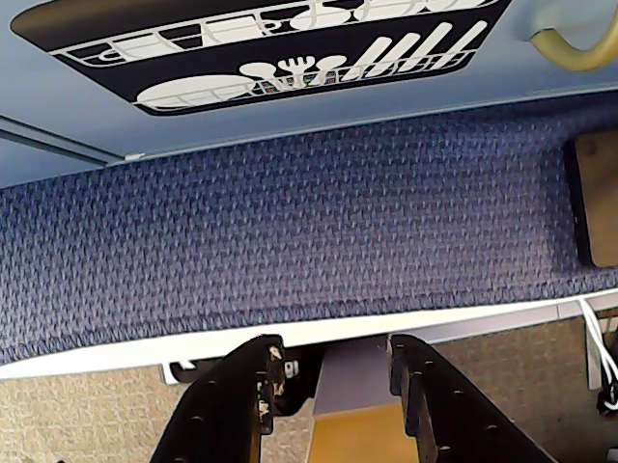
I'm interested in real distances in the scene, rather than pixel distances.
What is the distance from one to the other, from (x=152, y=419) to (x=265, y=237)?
33.15 inches

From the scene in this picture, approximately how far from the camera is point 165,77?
0.694 ft

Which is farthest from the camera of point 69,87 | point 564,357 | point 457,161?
point 564,357

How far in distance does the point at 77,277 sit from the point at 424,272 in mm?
177

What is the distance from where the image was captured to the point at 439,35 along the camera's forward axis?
0.212 m

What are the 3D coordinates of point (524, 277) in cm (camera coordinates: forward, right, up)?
(31.7, 9.8, -2.5)

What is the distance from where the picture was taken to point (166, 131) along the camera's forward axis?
0.276m

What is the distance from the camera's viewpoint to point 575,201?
0.311 m

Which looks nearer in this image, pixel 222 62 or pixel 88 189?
pixel 222 62

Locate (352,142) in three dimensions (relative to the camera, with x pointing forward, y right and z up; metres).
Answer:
(0.310, 0.011, 0.042)

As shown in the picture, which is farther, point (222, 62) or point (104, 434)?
point (104, 434)

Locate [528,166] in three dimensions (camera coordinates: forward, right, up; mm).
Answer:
(310, 98, 30)

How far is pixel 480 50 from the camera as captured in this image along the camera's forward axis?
0.235 metres

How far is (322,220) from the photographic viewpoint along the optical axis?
31.4 centimetres

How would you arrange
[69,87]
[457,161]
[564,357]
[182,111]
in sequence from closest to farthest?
[69,87] → [182,111] → [457,161] → [564,357]

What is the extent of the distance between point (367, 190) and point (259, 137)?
5.9cm

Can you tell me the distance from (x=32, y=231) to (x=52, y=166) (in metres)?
0.043

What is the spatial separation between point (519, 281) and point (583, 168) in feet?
0.212

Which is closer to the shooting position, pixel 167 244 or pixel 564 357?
pixel 167 244

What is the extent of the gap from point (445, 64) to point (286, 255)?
0.125 meters

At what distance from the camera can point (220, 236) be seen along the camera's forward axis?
31.5cm

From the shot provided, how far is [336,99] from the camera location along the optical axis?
272 mm

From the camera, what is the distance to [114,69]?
19.7cm
